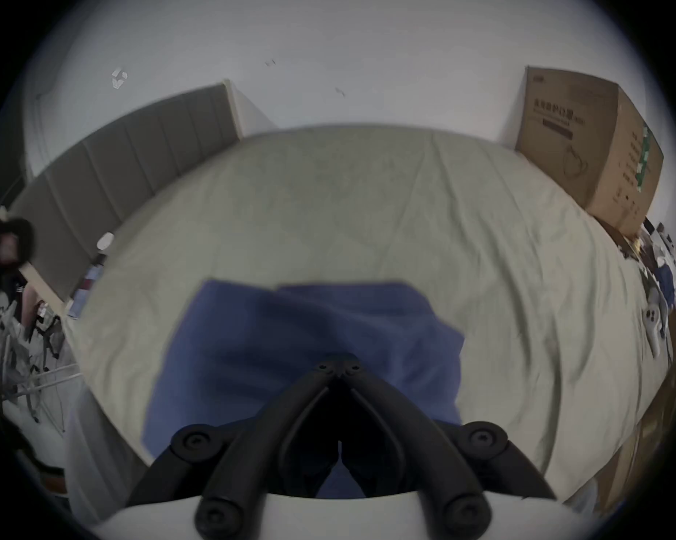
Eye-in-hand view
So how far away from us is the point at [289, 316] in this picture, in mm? 153 mm
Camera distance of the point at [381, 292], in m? 0.180 m
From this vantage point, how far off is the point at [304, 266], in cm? 21.5 cm
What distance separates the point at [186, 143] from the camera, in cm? 60.0 cm
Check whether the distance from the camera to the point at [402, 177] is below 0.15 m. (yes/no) No
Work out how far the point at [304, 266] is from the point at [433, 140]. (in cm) 64.7 cm
